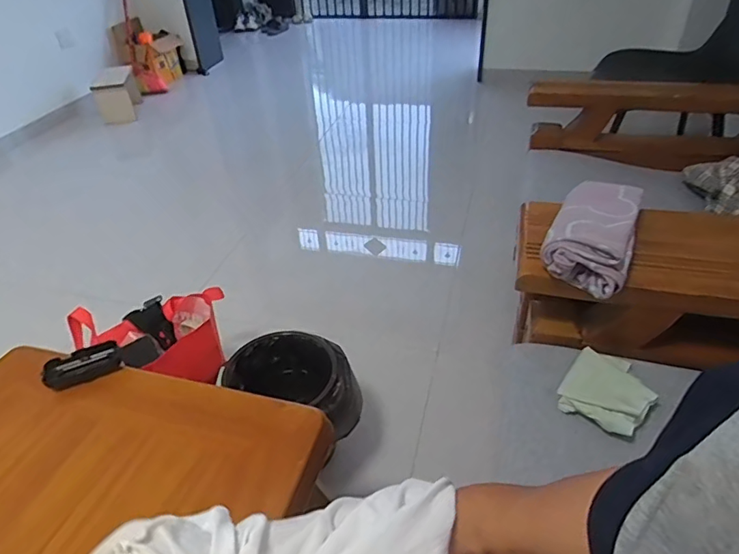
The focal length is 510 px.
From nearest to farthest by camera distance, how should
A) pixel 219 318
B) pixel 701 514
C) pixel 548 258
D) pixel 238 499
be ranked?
pixel 701 514
pixel 238 499
pixel 548 258
pixel 219 318

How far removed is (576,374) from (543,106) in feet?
2.654

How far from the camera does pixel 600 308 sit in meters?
0.754

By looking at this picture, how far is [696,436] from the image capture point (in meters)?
0.251

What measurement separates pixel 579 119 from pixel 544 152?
0.115m

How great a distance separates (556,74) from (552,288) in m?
2.000

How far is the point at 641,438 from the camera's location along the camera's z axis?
2.271 feet

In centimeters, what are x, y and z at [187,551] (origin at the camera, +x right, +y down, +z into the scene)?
(-11.8, 17.8, 32.9)

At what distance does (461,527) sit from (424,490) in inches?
1.43

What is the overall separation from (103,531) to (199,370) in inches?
18.21

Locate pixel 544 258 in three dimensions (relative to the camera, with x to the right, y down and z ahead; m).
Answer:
(0.246, -0.026, 0.717)

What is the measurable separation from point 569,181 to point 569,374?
0.835 metres

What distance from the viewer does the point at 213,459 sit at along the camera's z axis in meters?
0.679

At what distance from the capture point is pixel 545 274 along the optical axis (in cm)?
72.4

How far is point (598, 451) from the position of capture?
685 millimetres

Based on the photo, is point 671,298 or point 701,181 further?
point 701,181

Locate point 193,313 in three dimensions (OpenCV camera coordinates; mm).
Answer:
(-404, 84, 1170)

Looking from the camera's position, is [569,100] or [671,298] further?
[569,100]

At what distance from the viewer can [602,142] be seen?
1282 millimetres

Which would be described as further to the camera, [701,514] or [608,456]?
[608,456]

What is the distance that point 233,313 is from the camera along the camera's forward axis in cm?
151.8

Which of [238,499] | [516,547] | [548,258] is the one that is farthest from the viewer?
[548,258]

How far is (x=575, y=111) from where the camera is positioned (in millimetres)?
1258
